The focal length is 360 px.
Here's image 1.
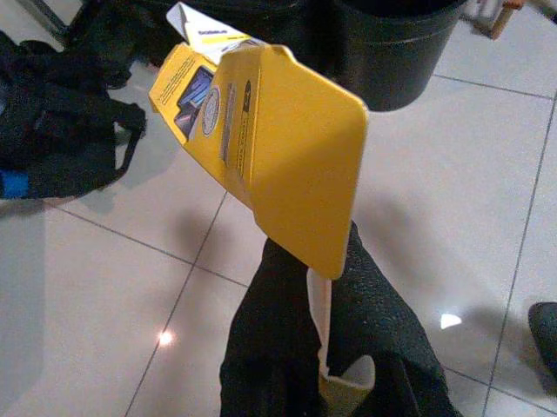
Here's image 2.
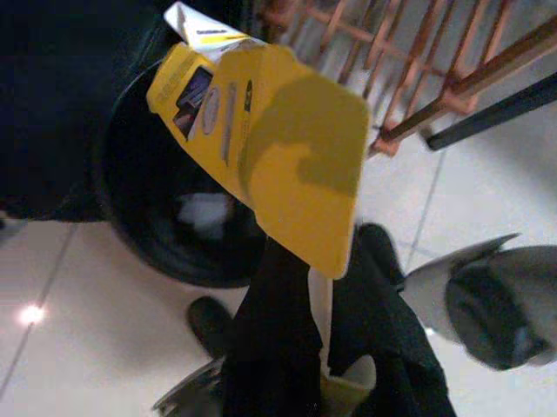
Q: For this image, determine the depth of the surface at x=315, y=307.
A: About 0.065 metres.
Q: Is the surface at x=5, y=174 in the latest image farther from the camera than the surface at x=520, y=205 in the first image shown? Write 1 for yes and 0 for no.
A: 0
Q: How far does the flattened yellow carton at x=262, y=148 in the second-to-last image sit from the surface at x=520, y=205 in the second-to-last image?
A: About 0.743 metres.
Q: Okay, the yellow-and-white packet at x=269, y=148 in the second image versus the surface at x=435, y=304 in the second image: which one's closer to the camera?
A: The yellow-and-white packet at x=269, y=148 in the second image.
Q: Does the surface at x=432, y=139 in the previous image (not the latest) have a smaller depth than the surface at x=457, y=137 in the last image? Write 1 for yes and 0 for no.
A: 0
